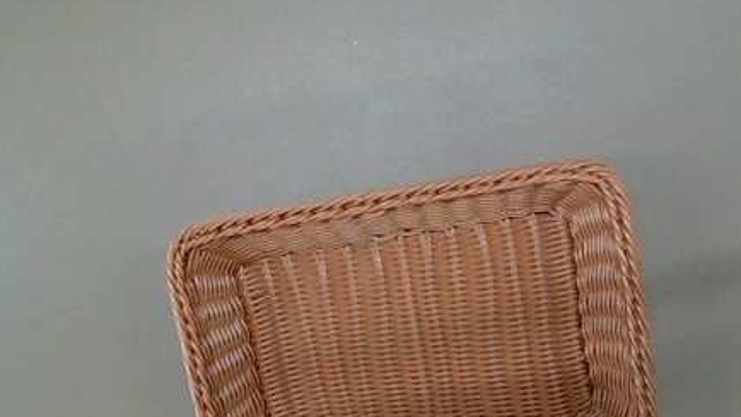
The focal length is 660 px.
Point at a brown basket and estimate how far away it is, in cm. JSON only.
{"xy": [434, 344], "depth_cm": 54.7}
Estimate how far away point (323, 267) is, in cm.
54.1
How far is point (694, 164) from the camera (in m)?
0.523
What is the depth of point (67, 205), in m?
0.548
